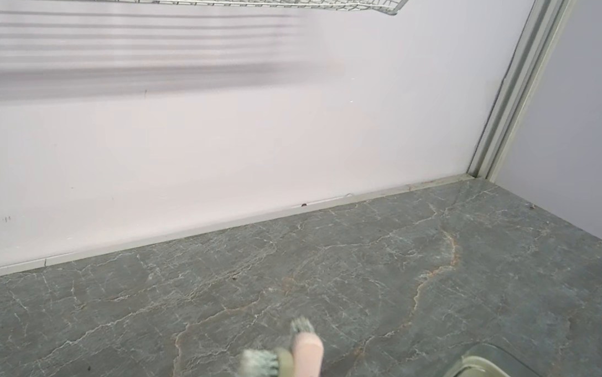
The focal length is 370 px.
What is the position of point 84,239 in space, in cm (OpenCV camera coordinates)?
(-25.8, 5.7, 40.4)

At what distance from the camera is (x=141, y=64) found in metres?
0.368

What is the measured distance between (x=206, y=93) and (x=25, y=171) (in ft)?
0.692

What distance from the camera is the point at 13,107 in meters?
0.311

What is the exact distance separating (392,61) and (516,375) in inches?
16.56

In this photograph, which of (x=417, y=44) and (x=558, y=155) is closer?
(x=417, y=44)

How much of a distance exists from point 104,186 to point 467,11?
0.560m

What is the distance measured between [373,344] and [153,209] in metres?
0.282

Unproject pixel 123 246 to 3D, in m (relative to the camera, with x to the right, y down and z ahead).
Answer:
(-0.209, 0.065, 0.406)

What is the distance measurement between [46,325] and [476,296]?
17.64 inches

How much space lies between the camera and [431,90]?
0.640 metres

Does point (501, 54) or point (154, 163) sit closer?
point (154, 163)

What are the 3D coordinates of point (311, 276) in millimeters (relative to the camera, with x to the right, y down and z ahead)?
(8, 93, 430)

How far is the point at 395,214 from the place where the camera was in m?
0.582

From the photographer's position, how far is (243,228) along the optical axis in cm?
47.9

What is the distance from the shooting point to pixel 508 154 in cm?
76.3

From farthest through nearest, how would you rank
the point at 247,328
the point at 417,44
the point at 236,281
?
the point at 417,44, the point at 236,281, the point at 247,328

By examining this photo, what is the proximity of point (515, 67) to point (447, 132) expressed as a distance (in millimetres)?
145

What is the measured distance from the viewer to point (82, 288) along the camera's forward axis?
341 mm

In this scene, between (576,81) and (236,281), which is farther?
(576,81)

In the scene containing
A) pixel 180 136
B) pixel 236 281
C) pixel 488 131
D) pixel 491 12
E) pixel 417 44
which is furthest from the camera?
pixel 488 131

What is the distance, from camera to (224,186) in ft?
1.601

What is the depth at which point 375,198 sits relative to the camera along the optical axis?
61.1 cm
